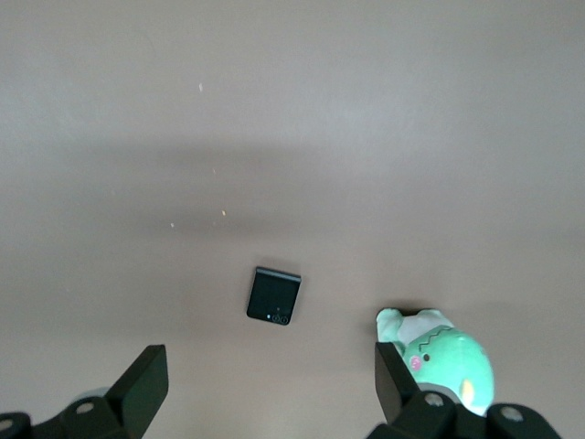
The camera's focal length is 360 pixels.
vertical gripper jog to the green plush toy in wrist frame: Down 12.5 cm.
end effector tip to the phone distance: 38.5 cm.
the green plush toy forward distance from tips along the approach axis: 22.9 cm.
fingertip-to-green plush toy lateral offset: Right 18.4 cm.
